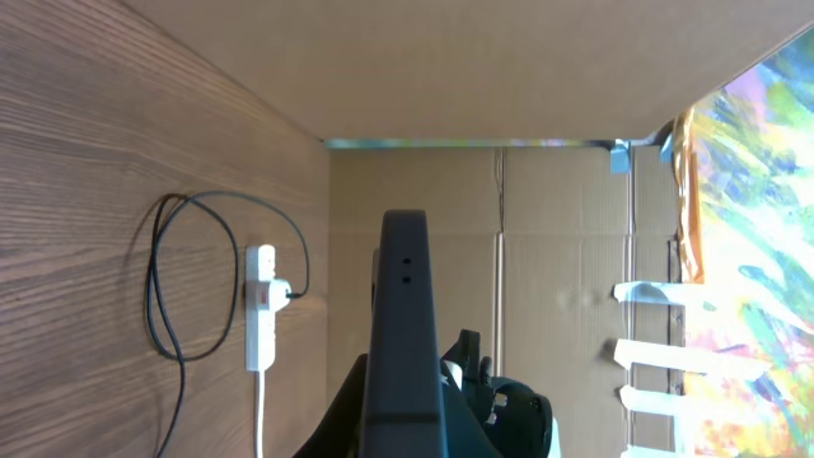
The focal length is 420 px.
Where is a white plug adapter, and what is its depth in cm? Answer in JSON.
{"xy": [267, 288], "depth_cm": 65.6}
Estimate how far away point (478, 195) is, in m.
1.021
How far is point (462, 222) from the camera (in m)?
1.026
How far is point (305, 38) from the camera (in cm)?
50.8
